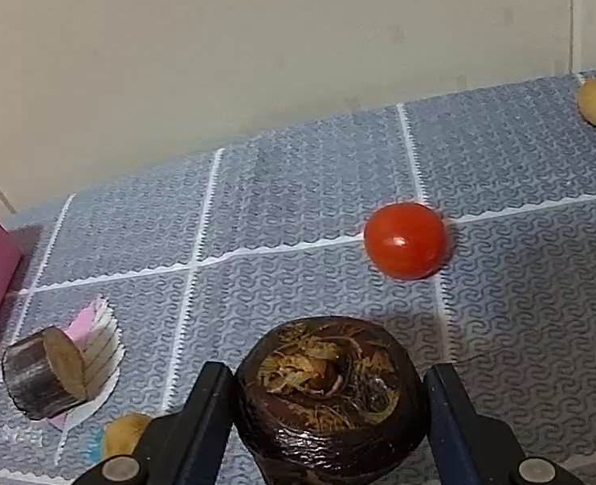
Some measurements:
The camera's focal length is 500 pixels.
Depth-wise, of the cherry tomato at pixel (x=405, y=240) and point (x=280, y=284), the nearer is the cherry tomato at pixel (x=405, y=240).
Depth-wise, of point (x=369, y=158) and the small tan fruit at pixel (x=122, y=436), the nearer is the small tan fruit at pixel (x=122, y=436).
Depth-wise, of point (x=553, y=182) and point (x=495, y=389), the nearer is point (x=495, y=389).
